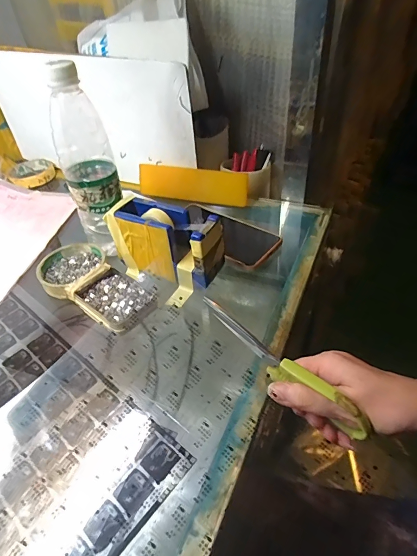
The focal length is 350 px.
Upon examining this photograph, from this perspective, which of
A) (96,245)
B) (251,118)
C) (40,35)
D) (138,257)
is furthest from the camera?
(40,35)

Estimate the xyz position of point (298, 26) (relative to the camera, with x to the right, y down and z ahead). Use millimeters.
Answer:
(106, -295, 416)

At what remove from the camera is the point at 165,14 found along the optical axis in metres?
0.55

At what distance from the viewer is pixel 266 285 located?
2.184 feet

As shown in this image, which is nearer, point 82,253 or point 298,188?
point 82,253

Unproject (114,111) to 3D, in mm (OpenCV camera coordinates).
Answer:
(-152, -271, 577)

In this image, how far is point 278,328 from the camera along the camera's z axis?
37.9cm

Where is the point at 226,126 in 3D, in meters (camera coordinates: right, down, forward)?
(0.031, -0.267, 0.626)

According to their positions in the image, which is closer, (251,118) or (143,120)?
(143,120)

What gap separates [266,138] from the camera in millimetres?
636

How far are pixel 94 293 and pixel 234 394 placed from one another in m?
0.22

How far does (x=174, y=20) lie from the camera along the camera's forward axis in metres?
0.52

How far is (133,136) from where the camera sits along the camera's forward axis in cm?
59.3

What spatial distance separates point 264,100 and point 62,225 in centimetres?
38.7

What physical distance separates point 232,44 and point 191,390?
0.53 metres

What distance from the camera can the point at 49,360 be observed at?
36.6 cm

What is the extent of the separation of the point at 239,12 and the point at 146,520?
633 millimetres

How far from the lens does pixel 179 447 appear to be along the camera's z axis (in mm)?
286

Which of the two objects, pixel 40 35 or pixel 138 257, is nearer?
pixel 138 257

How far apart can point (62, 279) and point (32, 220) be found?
195mm

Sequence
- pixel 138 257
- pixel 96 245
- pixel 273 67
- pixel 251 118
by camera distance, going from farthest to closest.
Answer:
pixel 251 118 → pixel 273 67 → pixel 96 245 → pixel 138 257

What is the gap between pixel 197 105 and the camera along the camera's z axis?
0.57 m

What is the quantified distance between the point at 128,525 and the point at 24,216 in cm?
51.1
